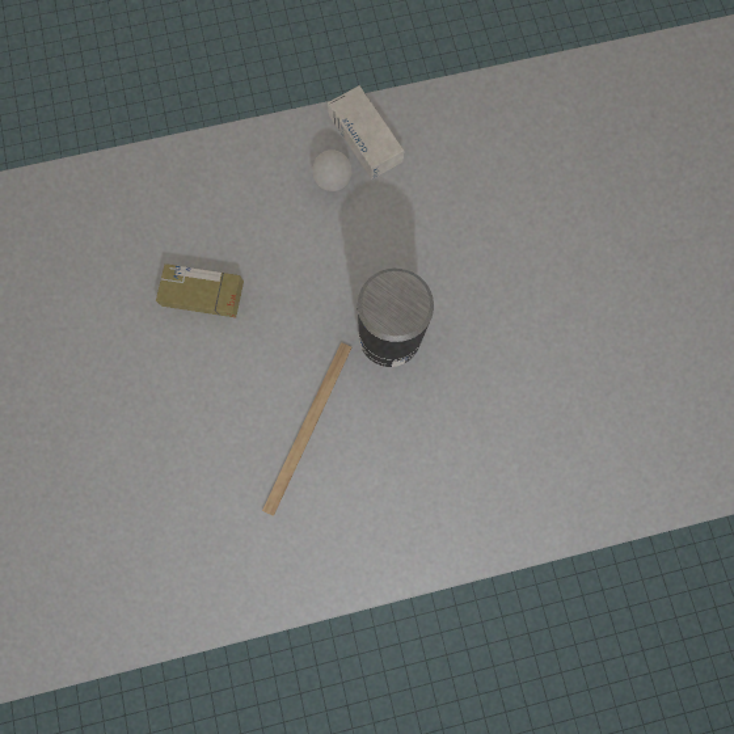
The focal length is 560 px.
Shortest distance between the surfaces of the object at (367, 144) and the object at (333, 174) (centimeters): 1.6 centimetres
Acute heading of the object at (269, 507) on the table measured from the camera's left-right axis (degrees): 66 deg
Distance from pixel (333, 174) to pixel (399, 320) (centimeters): 21.1 centimetres
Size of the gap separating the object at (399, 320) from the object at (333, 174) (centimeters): 13.7 centimetres
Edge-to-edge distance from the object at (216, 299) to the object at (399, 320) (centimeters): 13.3 centimetres
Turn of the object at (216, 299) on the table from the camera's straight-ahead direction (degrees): 82 deg
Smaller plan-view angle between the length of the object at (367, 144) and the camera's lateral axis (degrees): 59 deg
